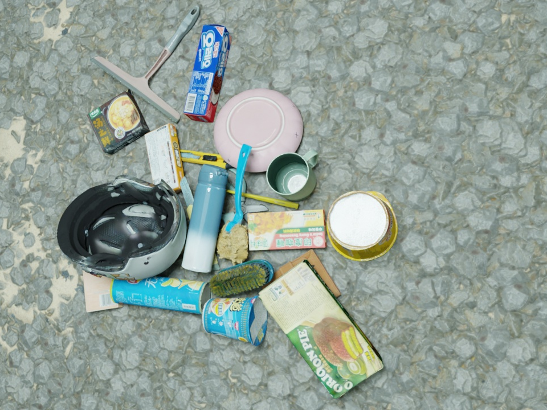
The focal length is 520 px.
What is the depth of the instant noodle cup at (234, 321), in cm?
105.2
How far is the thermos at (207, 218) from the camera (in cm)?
107.8
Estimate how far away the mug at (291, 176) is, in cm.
103.8
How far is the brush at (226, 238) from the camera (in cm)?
105.7
